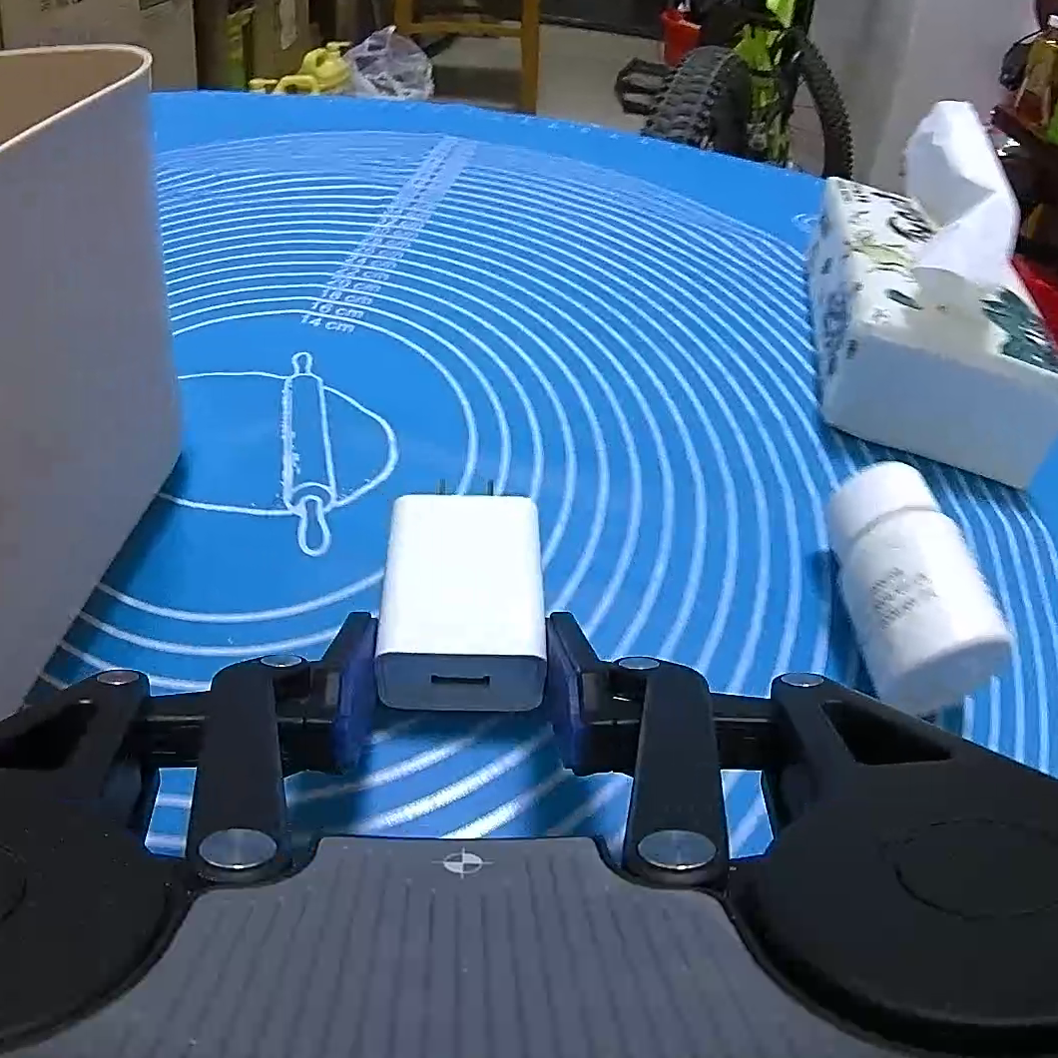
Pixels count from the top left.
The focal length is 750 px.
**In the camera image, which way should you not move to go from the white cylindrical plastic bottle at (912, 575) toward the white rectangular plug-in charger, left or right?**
Right

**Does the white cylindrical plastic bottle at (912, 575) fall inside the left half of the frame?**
No

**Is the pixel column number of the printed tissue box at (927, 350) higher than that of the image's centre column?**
Yes

